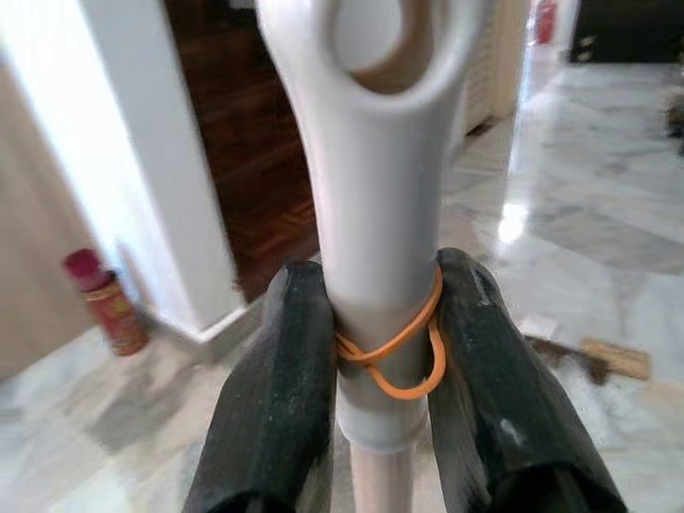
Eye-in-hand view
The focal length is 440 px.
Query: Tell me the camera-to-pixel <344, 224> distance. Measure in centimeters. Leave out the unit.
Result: 6.8
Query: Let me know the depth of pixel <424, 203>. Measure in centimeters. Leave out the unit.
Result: 6.6
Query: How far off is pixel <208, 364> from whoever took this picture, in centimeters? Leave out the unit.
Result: 115.5
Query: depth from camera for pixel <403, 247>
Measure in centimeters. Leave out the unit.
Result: 6.8
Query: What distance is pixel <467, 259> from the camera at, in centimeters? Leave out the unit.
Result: 8.2
